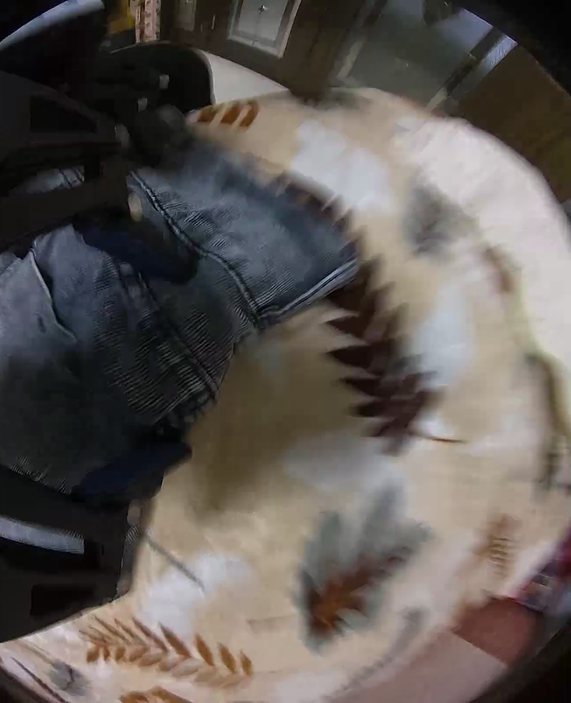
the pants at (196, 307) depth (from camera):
11 cm
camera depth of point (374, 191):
15 cm
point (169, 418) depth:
10 cm
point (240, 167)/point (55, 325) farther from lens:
point (240, 167)
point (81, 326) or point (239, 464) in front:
point (81, 326)
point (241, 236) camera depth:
12 cm
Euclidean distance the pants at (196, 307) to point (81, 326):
5 cm
